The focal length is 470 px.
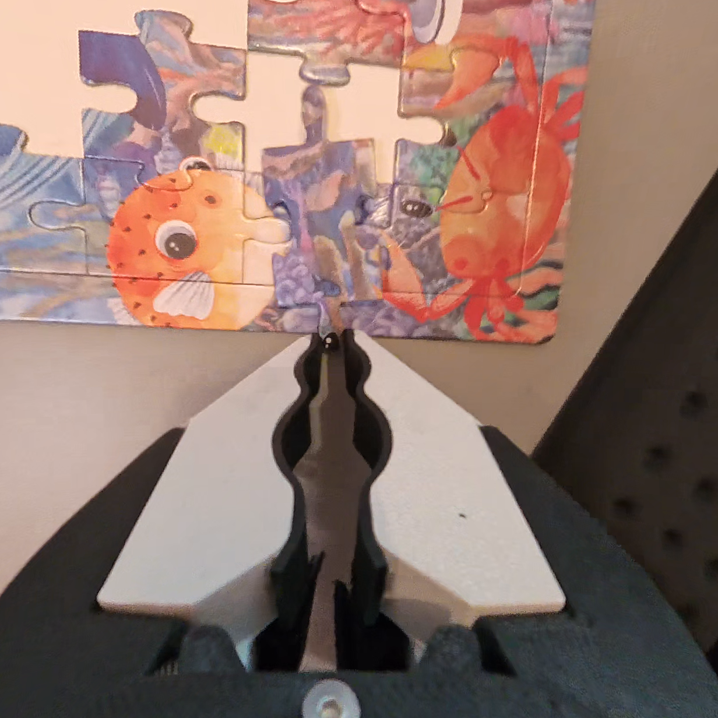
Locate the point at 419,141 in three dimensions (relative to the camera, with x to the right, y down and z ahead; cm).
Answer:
(1.9, -6.9, 15.7)

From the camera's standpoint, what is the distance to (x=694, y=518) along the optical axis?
168 millimetres

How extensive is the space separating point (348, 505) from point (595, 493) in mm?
85

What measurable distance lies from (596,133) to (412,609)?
0.167m

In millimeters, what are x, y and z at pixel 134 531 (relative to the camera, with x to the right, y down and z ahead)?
(-35, 27, 70)

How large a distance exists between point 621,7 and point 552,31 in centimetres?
2.5

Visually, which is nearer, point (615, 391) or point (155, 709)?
point (155, 709)

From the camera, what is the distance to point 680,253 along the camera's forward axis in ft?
0.558

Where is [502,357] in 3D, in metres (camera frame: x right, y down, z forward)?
(0.051, 0.001, 0.172)

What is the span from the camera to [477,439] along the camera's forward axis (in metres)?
0.093

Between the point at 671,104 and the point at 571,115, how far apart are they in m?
0.037

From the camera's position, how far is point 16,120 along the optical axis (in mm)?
134

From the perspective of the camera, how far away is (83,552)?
67 millimetres

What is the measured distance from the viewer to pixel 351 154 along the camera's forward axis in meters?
0.153

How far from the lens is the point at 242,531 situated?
71mm

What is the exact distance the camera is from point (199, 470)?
0.270 feet

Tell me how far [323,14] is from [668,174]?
0.419ft

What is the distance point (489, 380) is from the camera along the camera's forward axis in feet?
0.563

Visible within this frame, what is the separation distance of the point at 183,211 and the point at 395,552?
122mm
